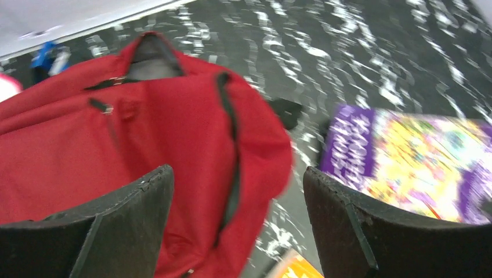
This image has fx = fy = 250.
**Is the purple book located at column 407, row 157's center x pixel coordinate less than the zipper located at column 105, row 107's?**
no

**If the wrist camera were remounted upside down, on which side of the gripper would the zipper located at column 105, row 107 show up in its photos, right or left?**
right

